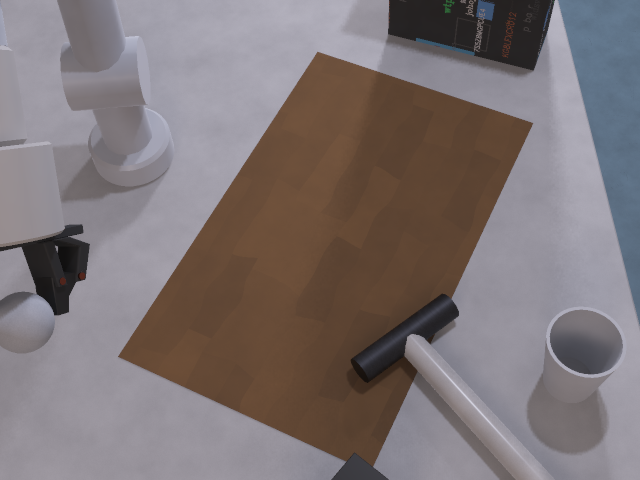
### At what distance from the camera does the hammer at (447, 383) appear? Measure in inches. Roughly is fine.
The hammer at (447, 383) sits 32 inches from the camera.

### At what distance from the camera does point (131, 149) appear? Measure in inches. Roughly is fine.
Point (131, 149) sits 38 inches from the camera.

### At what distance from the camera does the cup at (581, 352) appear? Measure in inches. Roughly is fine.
The cup at (581, 352) sits 33 inches from the camera.

